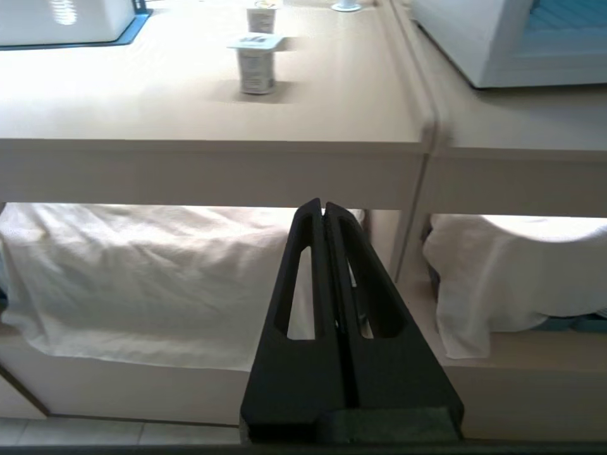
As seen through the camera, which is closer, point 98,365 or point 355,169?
point 355,169

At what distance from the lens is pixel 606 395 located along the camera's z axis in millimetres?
858

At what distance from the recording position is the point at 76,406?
1032 mm

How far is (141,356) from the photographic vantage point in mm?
811

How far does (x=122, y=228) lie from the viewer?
2.652 feet

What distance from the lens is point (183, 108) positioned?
20.17 inches

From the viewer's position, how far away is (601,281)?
0.751 meters

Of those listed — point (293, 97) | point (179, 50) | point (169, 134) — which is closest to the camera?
point (169, 134)

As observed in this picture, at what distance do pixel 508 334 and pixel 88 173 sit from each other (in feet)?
2.671

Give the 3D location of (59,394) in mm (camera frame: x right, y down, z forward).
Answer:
(-604, 414, 985)

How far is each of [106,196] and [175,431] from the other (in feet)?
2.657

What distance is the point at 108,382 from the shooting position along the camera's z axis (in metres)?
0.922

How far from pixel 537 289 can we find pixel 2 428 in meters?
1.367

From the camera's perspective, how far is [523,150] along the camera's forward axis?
450 millimetres

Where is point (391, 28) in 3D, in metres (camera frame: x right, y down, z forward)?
(0.139, -0.318, 0.664)

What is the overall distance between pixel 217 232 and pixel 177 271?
0.356ft

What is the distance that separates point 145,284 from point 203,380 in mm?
255

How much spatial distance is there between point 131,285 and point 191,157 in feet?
1.450

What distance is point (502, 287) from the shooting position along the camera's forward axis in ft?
2.513

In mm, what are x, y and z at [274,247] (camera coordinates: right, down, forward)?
(-54, 36, 749)

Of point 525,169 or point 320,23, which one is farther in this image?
point 320,23

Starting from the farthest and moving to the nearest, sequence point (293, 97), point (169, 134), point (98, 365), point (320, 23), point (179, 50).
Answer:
1. point (98, 365)
2. point (320, 23)
3. point (179, 50)
4. point (293, 97)
5. point (169, 134)
